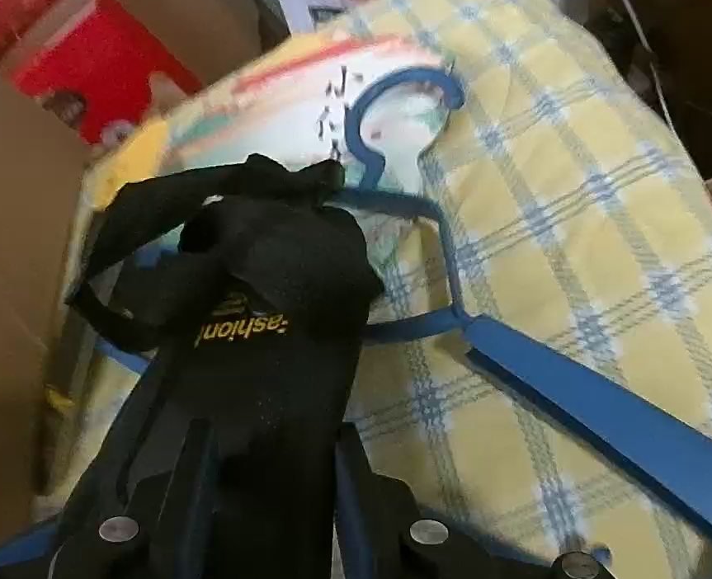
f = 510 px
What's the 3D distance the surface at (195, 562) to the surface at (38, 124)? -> 38.4 centimetres
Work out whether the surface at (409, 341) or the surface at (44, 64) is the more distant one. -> the surface at (44, 64)
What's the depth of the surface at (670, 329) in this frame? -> 13.7 centimetres
